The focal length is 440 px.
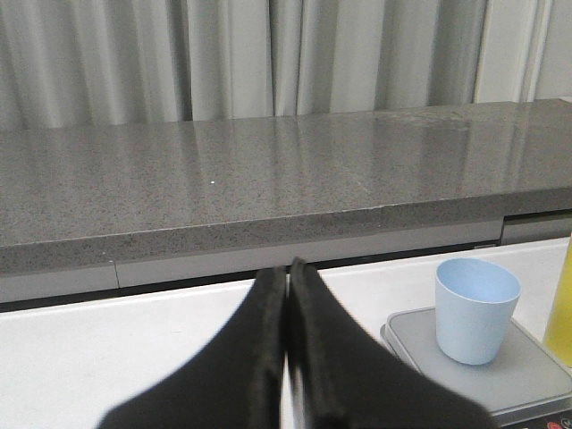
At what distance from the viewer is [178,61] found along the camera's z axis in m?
1.098

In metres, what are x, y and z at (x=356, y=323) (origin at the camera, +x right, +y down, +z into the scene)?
(0.014, 0.026, 0.088)

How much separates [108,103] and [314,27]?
0.551 meters

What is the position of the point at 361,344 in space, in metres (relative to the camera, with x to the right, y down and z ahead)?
(0.013, 0.027, 0.079)

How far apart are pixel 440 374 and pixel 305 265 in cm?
36.4

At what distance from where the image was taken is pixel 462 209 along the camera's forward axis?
663mm

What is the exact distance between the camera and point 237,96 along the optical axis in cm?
115.6

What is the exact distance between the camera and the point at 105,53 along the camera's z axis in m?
1.040

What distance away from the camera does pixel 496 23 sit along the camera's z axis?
4.001 feet

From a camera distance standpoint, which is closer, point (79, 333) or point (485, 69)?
point (79, 333)

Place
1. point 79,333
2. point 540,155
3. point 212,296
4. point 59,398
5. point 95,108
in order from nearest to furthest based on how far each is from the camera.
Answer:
1. point 59,398
2. point 79,333
3. point 212,296
4. point 540,155
5. point 95,108

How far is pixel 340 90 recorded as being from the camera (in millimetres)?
1240

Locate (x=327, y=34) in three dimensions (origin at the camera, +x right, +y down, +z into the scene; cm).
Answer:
(10.9, -42.9, 117.8)

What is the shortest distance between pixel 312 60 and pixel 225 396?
1161mm

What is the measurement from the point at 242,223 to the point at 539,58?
1.111m

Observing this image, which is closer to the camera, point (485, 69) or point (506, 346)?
point (506, 346)

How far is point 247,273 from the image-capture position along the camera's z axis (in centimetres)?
63.9

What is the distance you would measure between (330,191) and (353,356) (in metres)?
0.612

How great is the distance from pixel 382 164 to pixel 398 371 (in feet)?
2.473

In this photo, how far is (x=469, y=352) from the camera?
0.425 m

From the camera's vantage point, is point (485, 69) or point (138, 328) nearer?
point (138, 328)

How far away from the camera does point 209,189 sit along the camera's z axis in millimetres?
704

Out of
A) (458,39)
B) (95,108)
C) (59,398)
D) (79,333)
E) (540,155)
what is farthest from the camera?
(458,39)
